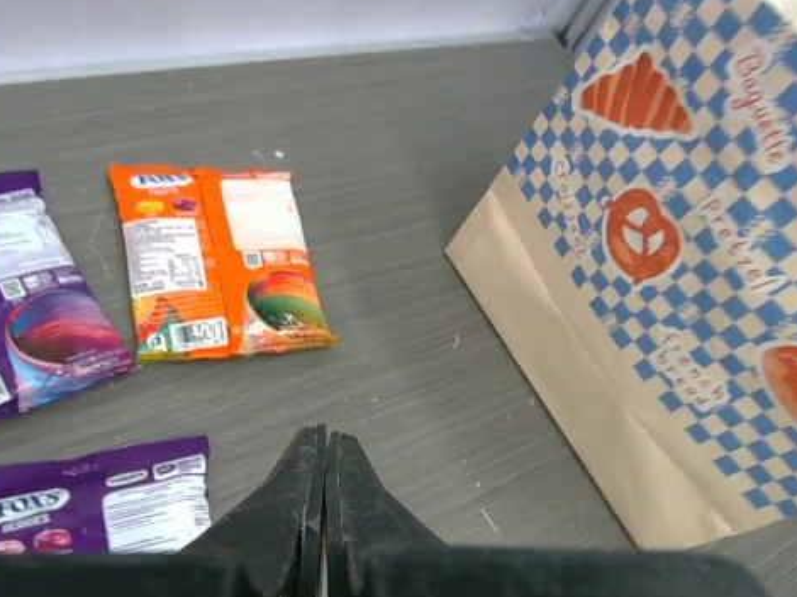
Q: the orange packet at x=178, y=306 how wide
A: Approx. 2.2 inches.
Q: What's the depth to the orange packet at x=178, y=306?
A: Approx. 17.1 inches.
Q: What's the distance from my viewpoint to the paper bag at x=663, y=255?
A: Approx. 14.4 inches.
Q: How far do you reckon the orange packet at x=178, y=306 is from the paper bag at x=663, y=255?
A: Approx. 11.5 inches.
